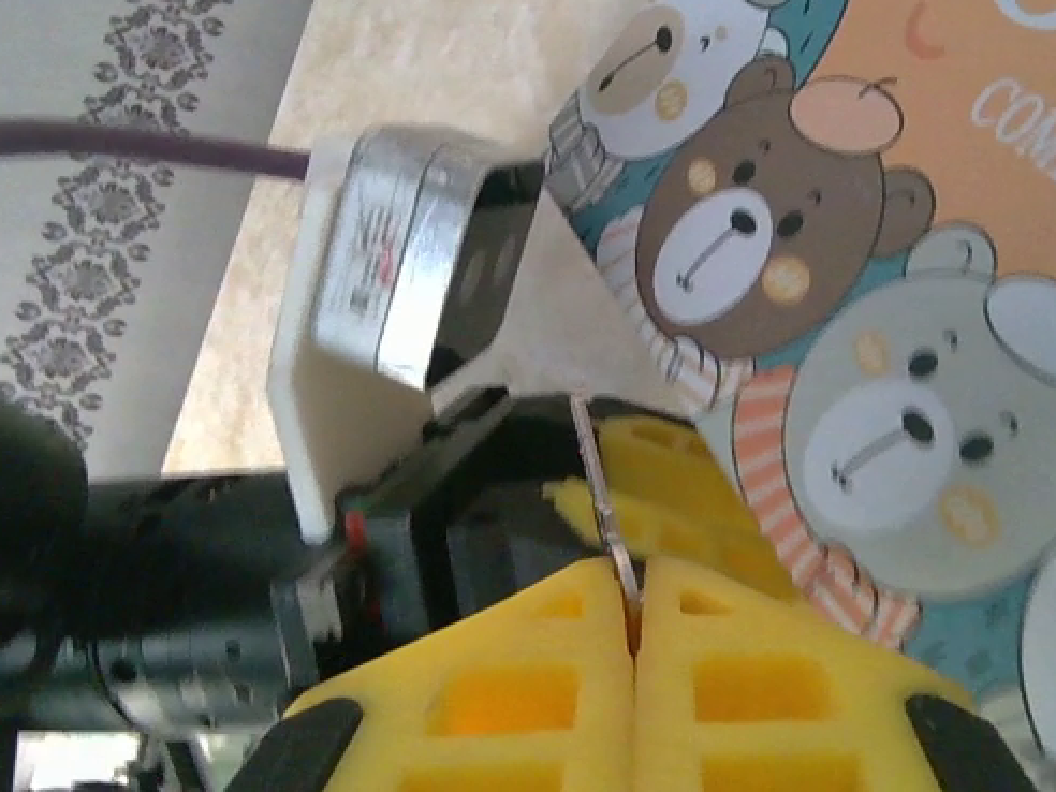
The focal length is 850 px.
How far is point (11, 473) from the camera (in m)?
0.149
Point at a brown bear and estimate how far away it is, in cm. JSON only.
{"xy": [771, 209], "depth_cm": 15.2}
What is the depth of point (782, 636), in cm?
7.3
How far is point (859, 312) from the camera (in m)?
0.135
